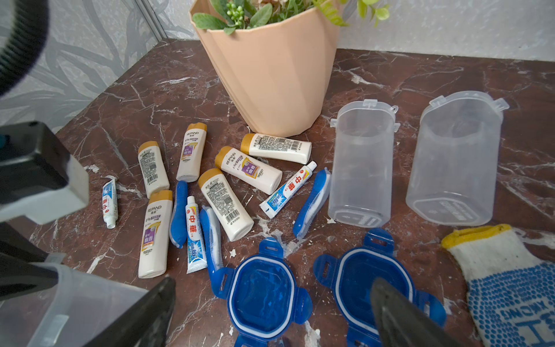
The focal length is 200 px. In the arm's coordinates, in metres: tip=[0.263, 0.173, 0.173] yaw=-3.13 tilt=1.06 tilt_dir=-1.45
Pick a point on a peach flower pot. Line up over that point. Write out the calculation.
Peach flower pot: pixel (270, 75)
Spot straight below the gripper: (298, 302)
Gap right in the picture: about -0.008 m
Gap up in the picture: about 0.216 m
Picture right, in the arm's axes = (cos(yaw), sin(yaw)) = (cos(-3.13), sin(-3.13)) = (-1.000, -0.012)
Picture up, in the arm's axes = (-sin(yaw), cos(yaw)) = (0.012, -1.000)
Move = gap right * picture right + gap up * picture up = -0.008 * (-1.000, -0.012) + 0.216 * (0.012, -1.000) = (0.011, -0.216) m
Goal = tip + move = (0.263, 0.173) + (0.011, -0.216) = (0.274, -0.043) m
Length of the move = sqrt(0.011^2 + (-0.216)^2) = 0.216 m
Lined up before the move (within 0.02 m)? 0.216 >= 0.02, so no
